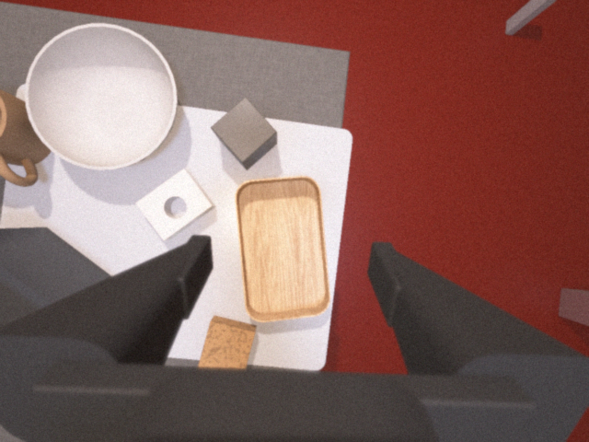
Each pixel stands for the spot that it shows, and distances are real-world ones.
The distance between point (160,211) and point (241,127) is 5.0 inches.
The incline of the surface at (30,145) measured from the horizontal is 89 deg.
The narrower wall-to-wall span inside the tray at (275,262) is 3.6 inches.
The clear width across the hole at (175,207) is 1.0 inches.
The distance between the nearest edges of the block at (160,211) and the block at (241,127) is 2.0 inches.
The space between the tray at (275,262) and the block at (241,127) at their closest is 0.6 inches.
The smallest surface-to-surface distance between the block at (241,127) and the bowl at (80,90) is 1.5 inches.
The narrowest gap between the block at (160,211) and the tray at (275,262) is 1.0 inches.
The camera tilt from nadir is 4 deg.
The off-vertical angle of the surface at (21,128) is 1 deg.
